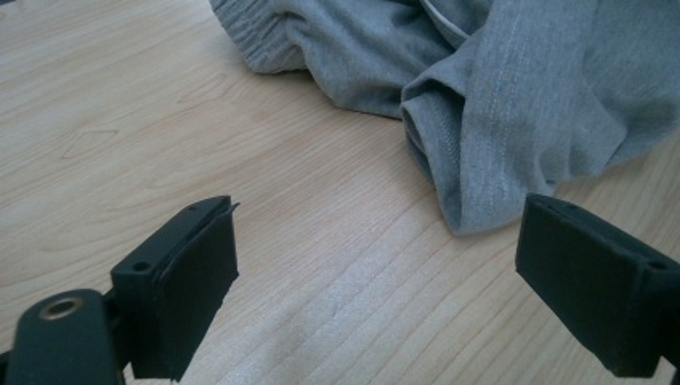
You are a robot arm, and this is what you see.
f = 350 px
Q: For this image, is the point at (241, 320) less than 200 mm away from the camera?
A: Yes
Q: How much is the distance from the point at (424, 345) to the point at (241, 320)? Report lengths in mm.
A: approx 77 mm
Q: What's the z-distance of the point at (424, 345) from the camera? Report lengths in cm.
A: I'd estimate 14 cm.
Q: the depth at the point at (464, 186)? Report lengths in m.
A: It's about 0.16 m away.
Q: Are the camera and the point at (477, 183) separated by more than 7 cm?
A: Yes
